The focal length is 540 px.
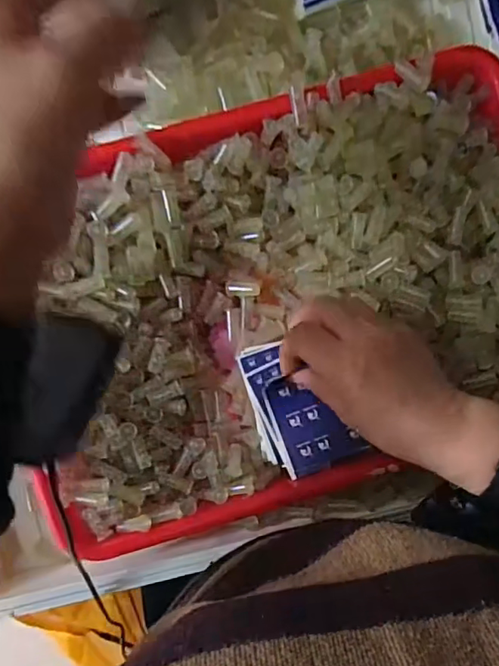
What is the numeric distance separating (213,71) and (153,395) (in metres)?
0.232

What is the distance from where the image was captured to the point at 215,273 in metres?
0.423

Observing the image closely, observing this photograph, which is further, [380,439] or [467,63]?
[467,63]

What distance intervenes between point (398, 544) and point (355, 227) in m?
0.227

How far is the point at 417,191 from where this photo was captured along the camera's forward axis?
0.384 meters

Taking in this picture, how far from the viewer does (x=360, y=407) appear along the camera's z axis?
312mm

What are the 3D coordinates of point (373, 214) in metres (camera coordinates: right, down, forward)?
(0.087, -0.076, 0.392)

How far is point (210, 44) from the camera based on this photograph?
45.6cm

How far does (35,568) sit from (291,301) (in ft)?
0.927

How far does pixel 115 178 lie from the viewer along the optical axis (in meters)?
0.407

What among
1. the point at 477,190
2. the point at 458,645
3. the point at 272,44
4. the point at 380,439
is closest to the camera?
the point at 458,645

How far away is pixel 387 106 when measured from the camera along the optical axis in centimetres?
38.6

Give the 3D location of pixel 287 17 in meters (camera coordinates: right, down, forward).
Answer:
(0.032, -0.211, 0.447)

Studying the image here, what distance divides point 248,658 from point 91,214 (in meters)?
0.315

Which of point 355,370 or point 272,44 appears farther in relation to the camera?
point 272,44

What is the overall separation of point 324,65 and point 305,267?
13.3cm

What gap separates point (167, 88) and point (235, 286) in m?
0.152

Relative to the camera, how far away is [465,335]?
1.252ft

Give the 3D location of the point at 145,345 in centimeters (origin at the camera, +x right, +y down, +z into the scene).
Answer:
(-7.2, 1.4, 40.9)

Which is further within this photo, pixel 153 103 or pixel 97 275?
pixel 153 103

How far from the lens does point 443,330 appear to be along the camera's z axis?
389mm

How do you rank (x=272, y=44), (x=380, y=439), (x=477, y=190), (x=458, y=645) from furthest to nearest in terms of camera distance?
1. (x=272, y=44)
2. (x=477, y=190)
3. (x=380, y=439)
4. (x=458, y=645)

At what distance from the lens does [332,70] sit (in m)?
0.421
